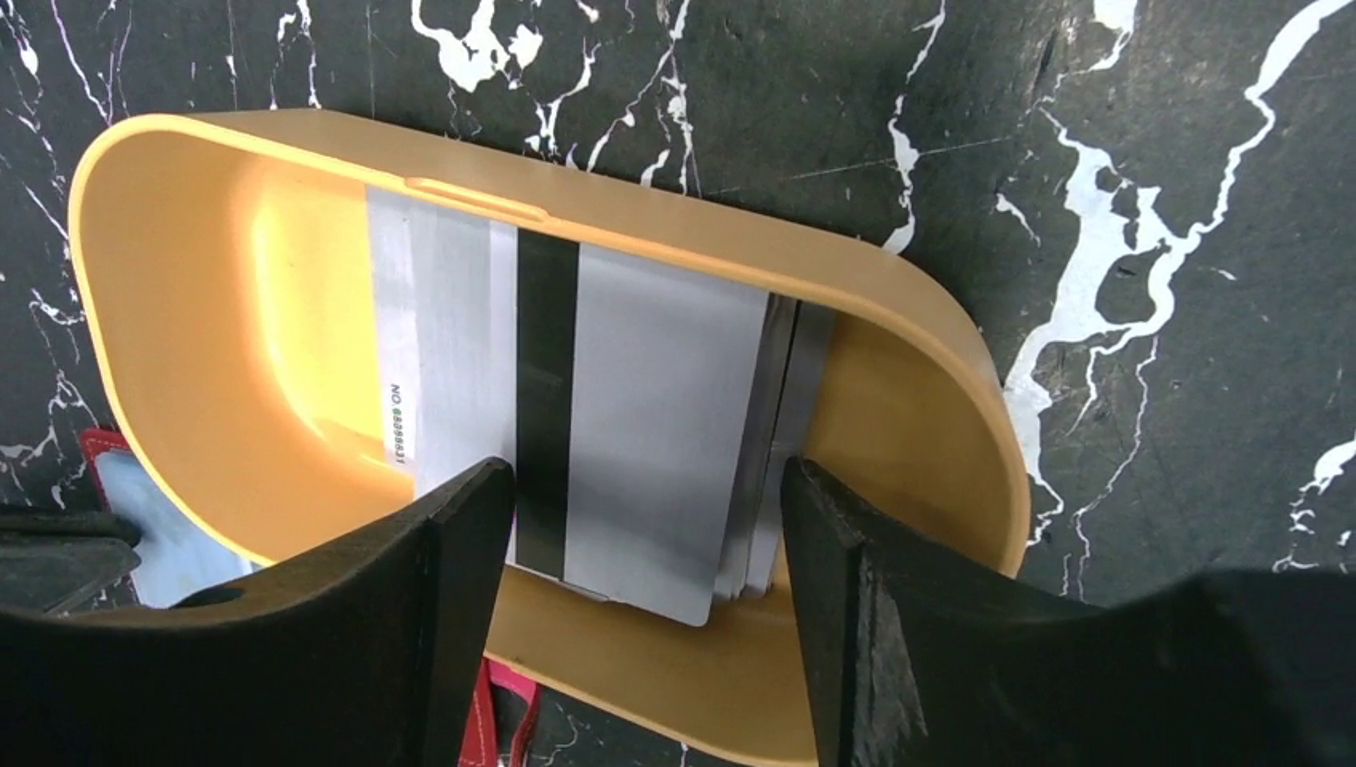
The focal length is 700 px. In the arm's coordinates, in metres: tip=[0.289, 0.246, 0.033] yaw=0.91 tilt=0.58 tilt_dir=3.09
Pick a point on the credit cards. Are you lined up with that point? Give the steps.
Credit cards: pixel (622, 433)
Where the gripper would land: (642, 472)
Gap right in the image ≈ 0.000 m
Gap up in the image ≈ 0.014 m
Image right, in the arm's axes = (cos(yaw), sin(yaw)) = (cos(0.91), sin(0.91)) = (0.614, 0.790)
Image up, in the arm's axes = (-sin(yaw), cos(yaw)) = (-0.790, 0.614)
Move = gap right · image right + gap up · image up = 0.000 · (0.614, 0.790) + 0.014 · (-0.790, 0.614) = (-0.011, 0.009) m
Target = tip + move = (0.289, 0.246) + (-0.011, 0.009) = (0.278, 0.255) m
Distance to move = √((-0.011)² + 0.009²) = 0.014 m
Lined up (within 0.02 m)? 0.014 < 0.02, so yes
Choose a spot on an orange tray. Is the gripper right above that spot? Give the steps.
Orange tray: pixel (191, 318)
Where the gripper would land: (642, 472)
Gap right in the image ≈ -0.116 m
Gap up in the image ≈ 0.025 m
Image right, in the arm's axes = (cos(yaw), sin(yaw)) = (cos(0.91), sin(0.91)) = (0.614, 0.790)
Image up, in the arm's axes = (-sin(yaw), cos(yaw)) = (-0.790, 0.614)
Move = gap right · image right + gap up · image up = -0.116 · (0.614, 0.790) + 0.025 · (-0.790, 0.614) = (-0.091, -0.076) m
Target = tip + move = (0.289, 0.246) + (-0.091, -0.076) = (0.198, 0.170) m
Distance to move = √((-0.091)² + (-0.076)²) = 0.119 m
Lined up (within 0.02 m)? 0.119 ≥ 0.02, so no
